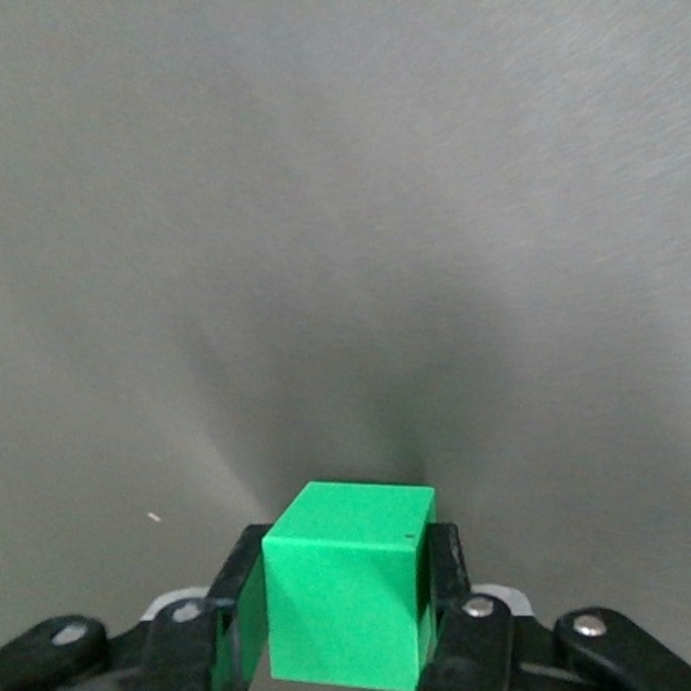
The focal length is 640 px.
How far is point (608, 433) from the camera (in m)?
0.159
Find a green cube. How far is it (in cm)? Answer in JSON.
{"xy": [347, 593], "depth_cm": 13.5}
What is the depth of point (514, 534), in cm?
17.0
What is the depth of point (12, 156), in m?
0.193
